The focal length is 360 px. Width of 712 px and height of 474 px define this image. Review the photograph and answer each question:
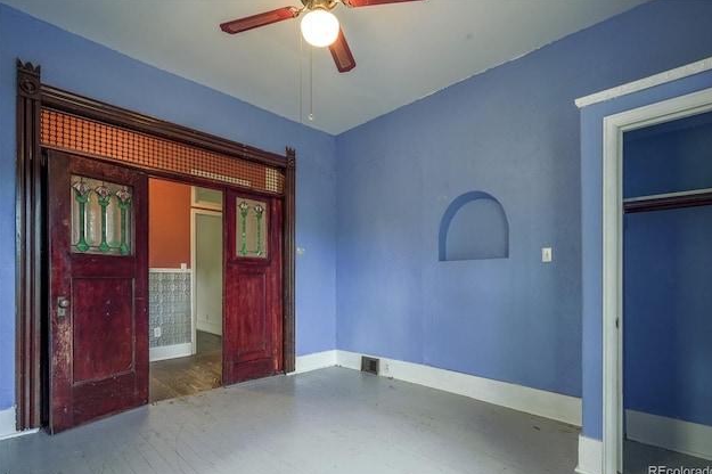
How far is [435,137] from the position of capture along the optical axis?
388 cm

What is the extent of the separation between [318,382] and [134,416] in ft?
5.65

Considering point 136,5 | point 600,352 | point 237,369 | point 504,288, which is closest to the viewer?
point 600,352

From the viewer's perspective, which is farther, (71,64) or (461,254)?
(461,254)

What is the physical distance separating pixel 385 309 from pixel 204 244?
13.8ft

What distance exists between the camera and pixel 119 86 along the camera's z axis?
10.4 ft

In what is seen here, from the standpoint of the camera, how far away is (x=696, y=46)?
2386mm

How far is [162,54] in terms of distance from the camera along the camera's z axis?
125 inches

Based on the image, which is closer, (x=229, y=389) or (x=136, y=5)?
(x=136, y=5)

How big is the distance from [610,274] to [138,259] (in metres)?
3.61

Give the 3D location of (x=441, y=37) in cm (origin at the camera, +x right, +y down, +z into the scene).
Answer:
(69, -161, 294)

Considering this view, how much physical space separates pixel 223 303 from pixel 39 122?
7.13 ft

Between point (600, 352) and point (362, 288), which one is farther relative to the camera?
point (362, 288)

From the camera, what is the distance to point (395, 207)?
167 inches

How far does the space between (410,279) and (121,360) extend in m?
2.84

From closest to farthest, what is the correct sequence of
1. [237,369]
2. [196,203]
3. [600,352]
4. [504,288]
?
[600,352] → [504,288] → [237,369] → [196,203]

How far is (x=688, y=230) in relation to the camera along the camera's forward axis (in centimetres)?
249

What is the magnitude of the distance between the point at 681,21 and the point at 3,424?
17.6ft

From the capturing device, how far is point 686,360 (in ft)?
8.07

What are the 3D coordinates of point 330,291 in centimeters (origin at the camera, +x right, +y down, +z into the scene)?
(-33, 72, 486)

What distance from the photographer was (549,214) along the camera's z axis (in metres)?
3.02

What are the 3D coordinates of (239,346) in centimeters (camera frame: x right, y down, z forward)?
(-126, 120, 397)

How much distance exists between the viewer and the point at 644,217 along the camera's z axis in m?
2.66
